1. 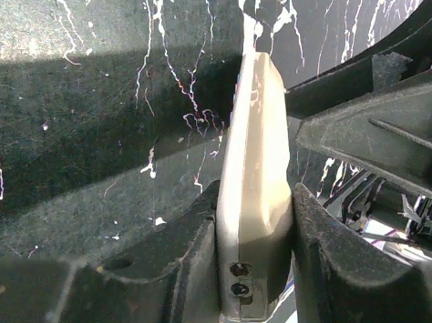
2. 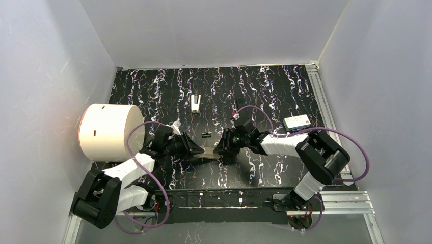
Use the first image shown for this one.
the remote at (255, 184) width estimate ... 2.0cm.
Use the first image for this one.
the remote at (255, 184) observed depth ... 10.9cm.
